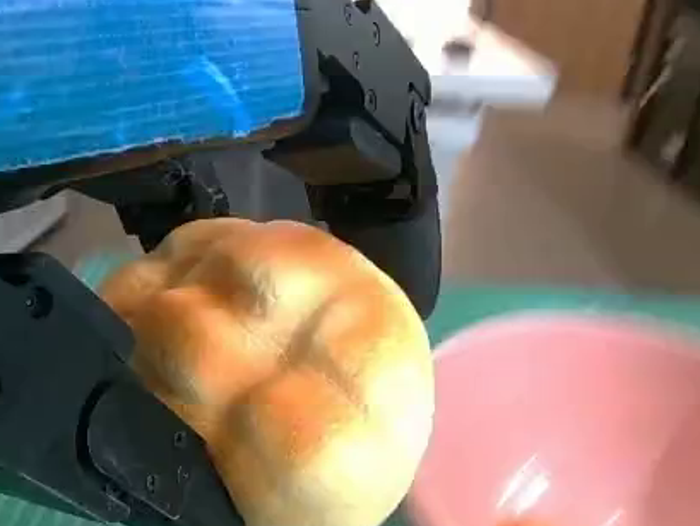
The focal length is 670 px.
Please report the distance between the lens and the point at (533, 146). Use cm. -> 274.4 centimeters.
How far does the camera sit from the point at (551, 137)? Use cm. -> 275.9 centimeters.
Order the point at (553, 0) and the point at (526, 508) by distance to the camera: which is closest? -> The point at (526, 508).
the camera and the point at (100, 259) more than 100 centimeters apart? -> Nope.
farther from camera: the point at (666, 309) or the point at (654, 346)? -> The point at (666, 309).
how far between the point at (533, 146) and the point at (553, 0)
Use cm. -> 65.1 centimeters.
